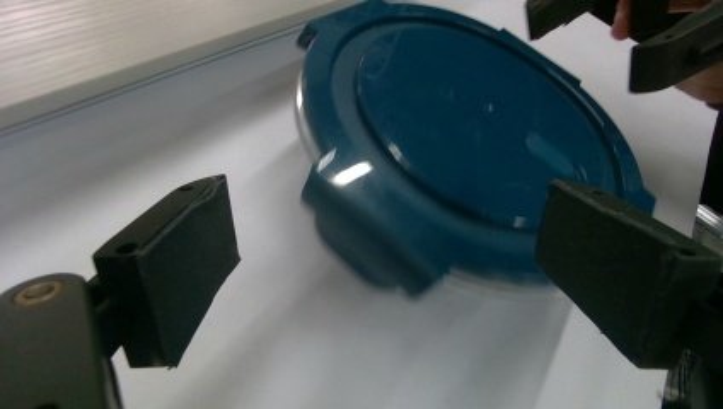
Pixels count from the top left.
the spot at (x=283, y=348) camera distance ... 0.143 meters.
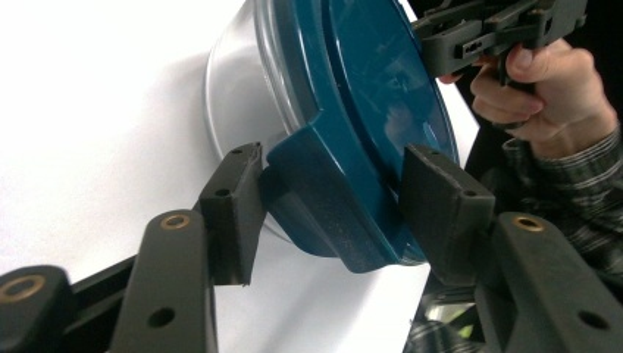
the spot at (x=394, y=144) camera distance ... 0.117 meters.
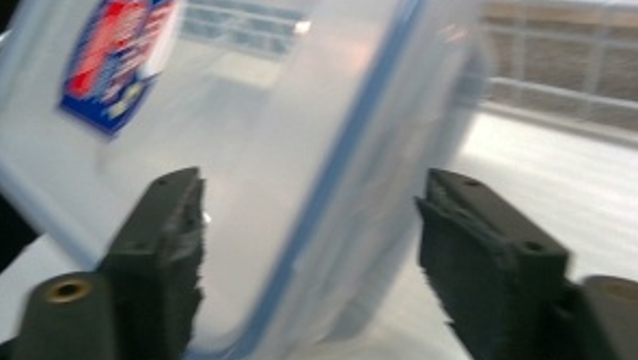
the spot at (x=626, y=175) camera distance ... 0.401 meters.
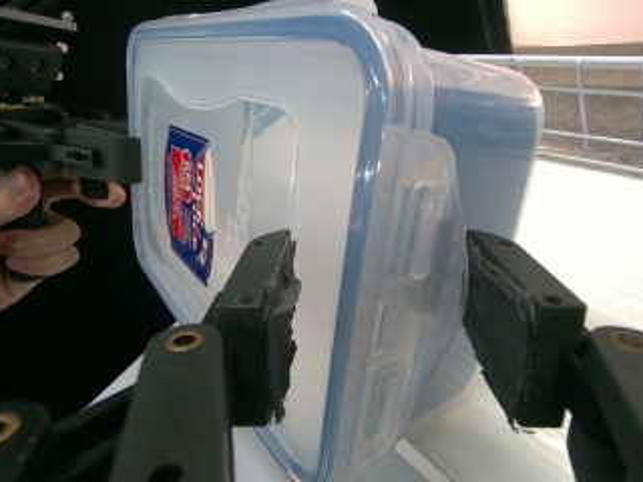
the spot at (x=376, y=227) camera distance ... 0.090 meters.
